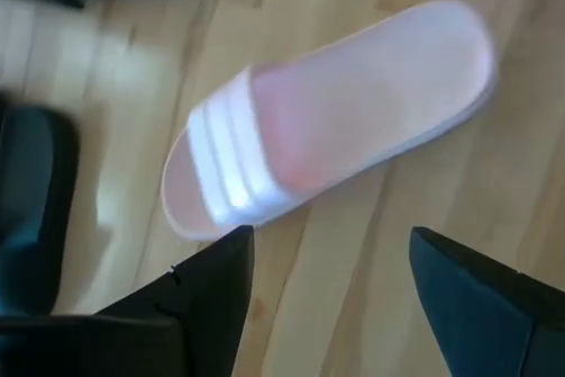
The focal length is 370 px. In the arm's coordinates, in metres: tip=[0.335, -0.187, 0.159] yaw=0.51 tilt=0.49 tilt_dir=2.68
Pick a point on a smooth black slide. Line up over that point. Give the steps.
Smooth black slide: pixel (0, 240)
Going straight down, the gripper lands at: (378, 216)
Error right in the image ≈ -0.350 m
Error up in the image ≈ -0.025 m
Image right, in the arm's axes = (cos(yaw), sin(yaw)) = (cos(0.51), sin(0.51)) = (0.873, 0.488)
Image up, in the arm's axes = (-sin(yaw), cos(yaw)) = (-0.488, 0.873)
Move = error right × image right + error up × image up = -0.350 × (0.873, 0.488) + (-0.025) × (-0.488, 0.873) = (-0.293, -0.193) m
Target = tip + move = (0.335, -0.187) + (-0.293, -0.193) = (0.042, -0.380) m
Distance to move = √((-0.293)² + (-0.193)²) = 0.351 m
Lined up before moving (within 0.02 m)? 0.351 ≥ 0.02, so no
